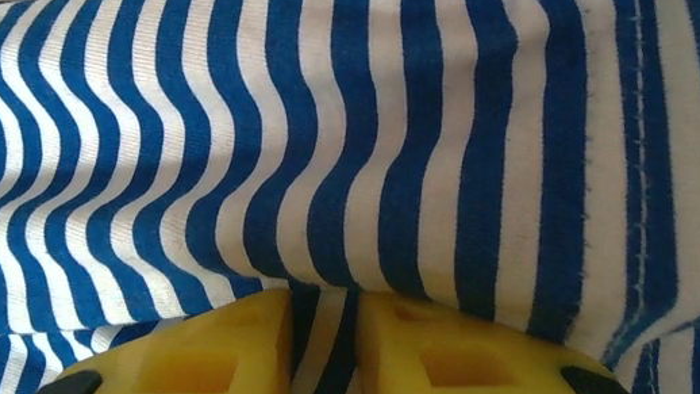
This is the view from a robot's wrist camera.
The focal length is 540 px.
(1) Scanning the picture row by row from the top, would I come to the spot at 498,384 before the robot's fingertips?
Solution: nope
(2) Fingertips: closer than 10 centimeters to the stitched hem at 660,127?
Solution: yep
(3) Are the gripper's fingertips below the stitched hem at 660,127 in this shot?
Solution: yep
